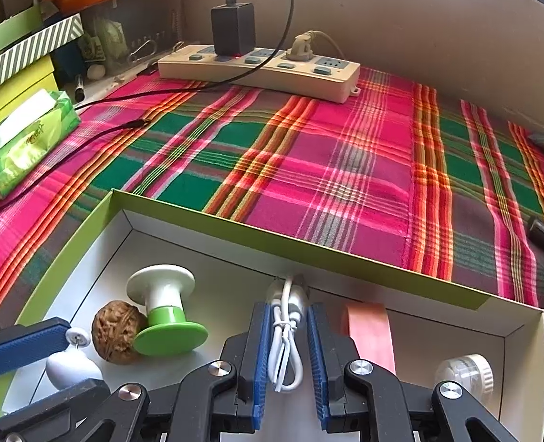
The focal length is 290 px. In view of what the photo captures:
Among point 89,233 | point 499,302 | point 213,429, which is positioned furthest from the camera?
point 89,233

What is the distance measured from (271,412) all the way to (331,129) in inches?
8.63

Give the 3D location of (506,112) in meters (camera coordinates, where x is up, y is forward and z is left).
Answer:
(0.164, 0.304, -0.335)

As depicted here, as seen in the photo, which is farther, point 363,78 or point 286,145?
point 363,78

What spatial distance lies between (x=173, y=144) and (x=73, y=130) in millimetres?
157

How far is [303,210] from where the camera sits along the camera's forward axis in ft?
0.595

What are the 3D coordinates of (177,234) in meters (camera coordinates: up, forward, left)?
(-0.007, 0.156, 0.052)

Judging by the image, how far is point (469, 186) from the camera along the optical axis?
20.1cm

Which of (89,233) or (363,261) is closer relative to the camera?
(363,261)

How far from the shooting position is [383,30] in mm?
334

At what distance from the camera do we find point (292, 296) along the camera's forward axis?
126mm

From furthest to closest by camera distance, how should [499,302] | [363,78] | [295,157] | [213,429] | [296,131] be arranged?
[363,78], [296,131], [295,157], [499,302], [213,429]

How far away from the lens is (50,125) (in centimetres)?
23.4

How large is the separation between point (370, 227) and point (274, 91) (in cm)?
19.8

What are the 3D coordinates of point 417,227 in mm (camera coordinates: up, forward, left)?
(-3, 173, -93)

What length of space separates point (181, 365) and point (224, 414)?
2.67 inches

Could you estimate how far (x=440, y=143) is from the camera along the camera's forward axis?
240mm

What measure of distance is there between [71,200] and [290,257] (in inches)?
7.36

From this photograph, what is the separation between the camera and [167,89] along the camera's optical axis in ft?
1.057

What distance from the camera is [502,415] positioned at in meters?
0.088

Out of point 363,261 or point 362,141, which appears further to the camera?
point 362,141

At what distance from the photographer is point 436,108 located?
28.9cm

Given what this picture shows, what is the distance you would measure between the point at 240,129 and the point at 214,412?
22.4 centimetres
